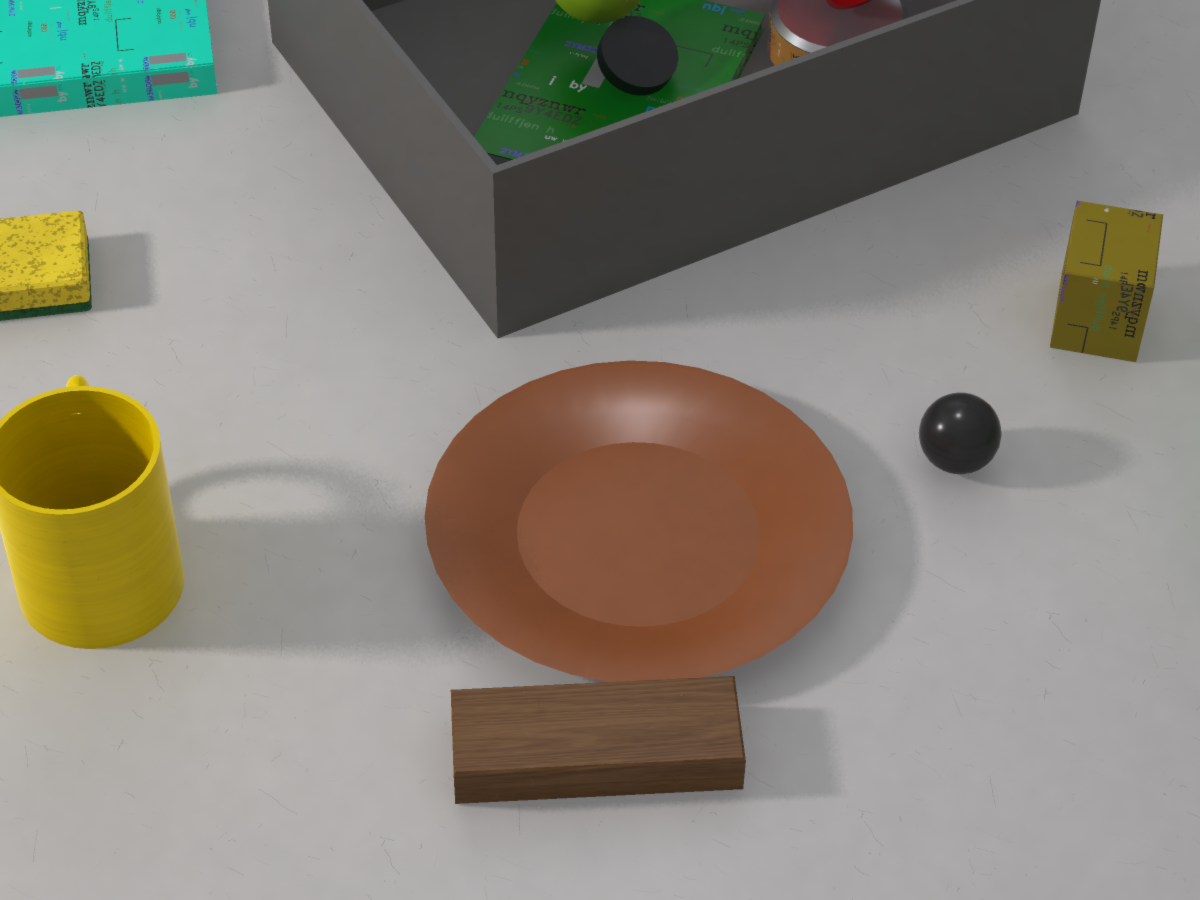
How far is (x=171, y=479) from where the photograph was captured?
1285mm

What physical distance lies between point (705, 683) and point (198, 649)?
9.91 inches

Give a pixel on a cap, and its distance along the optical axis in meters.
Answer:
(637, 55), 1.474 meters

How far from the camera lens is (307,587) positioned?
1.236 m

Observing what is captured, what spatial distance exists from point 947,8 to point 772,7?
0.541 ft

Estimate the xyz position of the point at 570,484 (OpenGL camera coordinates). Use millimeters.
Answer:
(-15, -18, -1280)

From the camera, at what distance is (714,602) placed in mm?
1227

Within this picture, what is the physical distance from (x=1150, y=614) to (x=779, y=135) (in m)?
0.340

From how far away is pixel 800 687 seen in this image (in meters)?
1.197

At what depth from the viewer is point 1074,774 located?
1163 mm

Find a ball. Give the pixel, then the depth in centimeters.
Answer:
[960, 433], 126.2 centimeters

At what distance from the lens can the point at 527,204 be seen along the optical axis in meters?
1.298

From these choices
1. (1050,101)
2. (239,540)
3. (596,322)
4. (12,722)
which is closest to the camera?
(12,722)

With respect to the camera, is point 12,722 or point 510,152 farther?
point 510,152

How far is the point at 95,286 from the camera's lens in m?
1.383

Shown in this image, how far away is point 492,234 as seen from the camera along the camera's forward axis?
1.304 meters

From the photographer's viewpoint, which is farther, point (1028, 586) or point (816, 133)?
point (816, 133)

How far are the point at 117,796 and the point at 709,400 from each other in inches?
14.80

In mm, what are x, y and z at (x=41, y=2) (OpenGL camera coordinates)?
(-346, 277, -1520)
